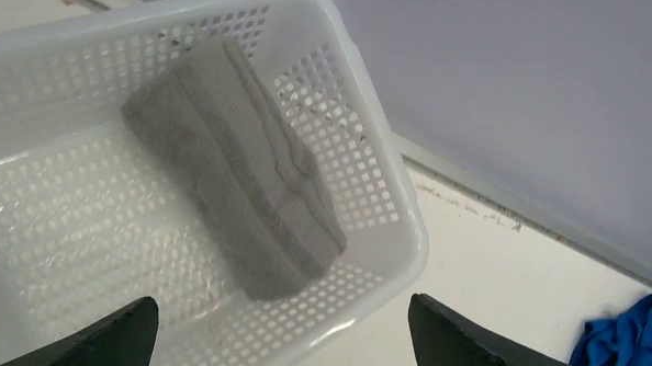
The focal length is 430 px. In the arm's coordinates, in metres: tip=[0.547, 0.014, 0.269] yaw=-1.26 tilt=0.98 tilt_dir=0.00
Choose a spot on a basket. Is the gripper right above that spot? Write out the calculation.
Basket: at (70, 228)
Where the gripper would land: (176, 276)
Error right in the image ~ -0.083 m
Error up in the image ~ 0.039 m
Image right, in the arm's axes = (cos(yaw), sin(yaw)) = (cos(-1.26), sin(-1.26)) = (0.306, -0.952)
Image up, in the arm's axes = (-sin(yaw), cos(yaw)) = (0.952, 0.306)
Move = error right * image right + error up * image up = -0.083 * (0.306, -0.952) + 0.039 * (0.952, 0.306) = (0.012, 0.091) m
Target = tip + move = (0.547, 0.014) + (0.012, 0.091) = (0.559, 0.105) m
Distance to move = sqrt(0.012**2 + 0.091**2) = 0.092 m
Lined up (within 0.02 m)? 0.092 >= 0.02, so no
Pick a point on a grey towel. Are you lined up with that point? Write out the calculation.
Grey towel: at (206, 116)
Where the gripper would land: (176, 276)
Error right in the image ~ 0.005 m
Error up in the image ~ 0.115 m
Image right, in the arm's axes = (cos(yaw), sin(yaw)) = (cos(-1.26), sin(-1.26)) = (0.306, -0.952)
Image up, in the arm's axes = (-sin(yaw), cos(yaw)) = (0.952, 0.306)
Move = error right * image right + error up * image up = 0.005 * (0.306, -0.952) + 0.115 * (0.952, 0.306) = (0.111, 0.030) m
Target = tip + move = (0.547, 0.014) + (0.111, 0.030) = (0.658, 0.044) m
Distance to move = sqrt(0.111**2 + 0.030**2) = 0.115 m
Lined up (within 0.02 m)? 0.115 >= 0.02, so no
